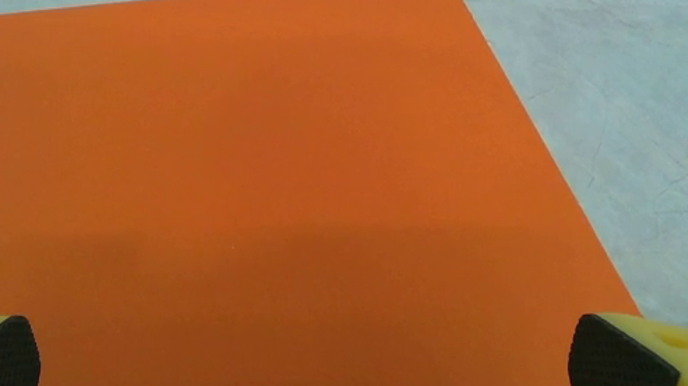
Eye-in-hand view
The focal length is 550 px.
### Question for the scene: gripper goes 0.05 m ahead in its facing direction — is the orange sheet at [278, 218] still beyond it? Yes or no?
yes

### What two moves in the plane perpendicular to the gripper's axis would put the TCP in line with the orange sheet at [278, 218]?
0.006 m left and 0.022 m down

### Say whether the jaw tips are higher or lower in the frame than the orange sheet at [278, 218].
lower

